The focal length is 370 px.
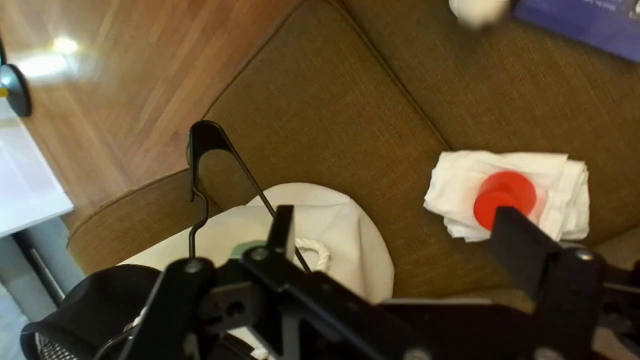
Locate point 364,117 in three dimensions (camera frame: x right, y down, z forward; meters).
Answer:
(0.070, -0.108, 0.616)

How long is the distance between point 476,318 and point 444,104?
1.690ft

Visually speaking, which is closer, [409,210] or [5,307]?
[409,210]

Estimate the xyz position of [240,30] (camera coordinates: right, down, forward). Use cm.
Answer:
(-29.8, -54.8, 132.7)

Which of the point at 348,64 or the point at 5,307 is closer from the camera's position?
the point at 348,64

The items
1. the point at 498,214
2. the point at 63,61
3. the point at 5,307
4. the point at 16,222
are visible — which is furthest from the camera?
the point at 5,307

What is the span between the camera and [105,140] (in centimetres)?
209.6

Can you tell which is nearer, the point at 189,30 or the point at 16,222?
the point at 189,30

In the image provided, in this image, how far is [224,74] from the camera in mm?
1455

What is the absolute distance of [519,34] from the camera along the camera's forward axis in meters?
0.480

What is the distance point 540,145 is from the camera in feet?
1.682

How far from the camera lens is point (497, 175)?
1.705 feet

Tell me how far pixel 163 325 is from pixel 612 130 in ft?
1.852

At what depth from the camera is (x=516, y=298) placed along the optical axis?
1.868 ft

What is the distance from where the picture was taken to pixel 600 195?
1.638ft

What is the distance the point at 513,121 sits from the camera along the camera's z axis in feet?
1.706

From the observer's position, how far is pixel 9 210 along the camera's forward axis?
245.0 cm

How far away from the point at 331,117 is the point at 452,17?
0.243 m

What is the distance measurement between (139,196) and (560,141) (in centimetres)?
83.4

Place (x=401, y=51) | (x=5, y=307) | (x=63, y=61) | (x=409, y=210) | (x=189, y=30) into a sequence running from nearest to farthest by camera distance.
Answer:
(x=401, y=51) → (x=409, y=210) → (x=189, y=30) → (x=63, y=61) → (x=5, y=307)

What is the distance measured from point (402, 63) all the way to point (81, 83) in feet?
6.833

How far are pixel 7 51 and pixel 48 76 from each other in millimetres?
468

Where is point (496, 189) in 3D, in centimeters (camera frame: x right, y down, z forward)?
(22.3, 1.0, 47.2)
